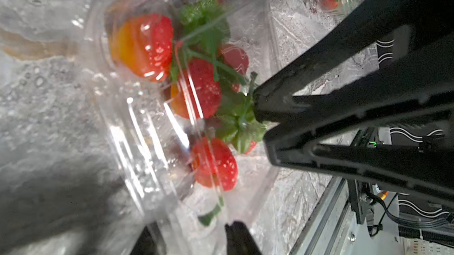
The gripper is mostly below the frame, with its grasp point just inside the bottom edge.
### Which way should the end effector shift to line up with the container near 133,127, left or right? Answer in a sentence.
To line up with the container near 133,127, the gripper must shift left.

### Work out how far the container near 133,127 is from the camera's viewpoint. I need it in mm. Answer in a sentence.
From the lens, the container near 133,127 is about 113 mm away.

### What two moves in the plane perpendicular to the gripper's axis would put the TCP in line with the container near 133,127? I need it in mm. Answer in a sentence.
The alignment correction needed for the container near 133,127 in gripper coordinates is 27 mm to the left and 23 mm up.

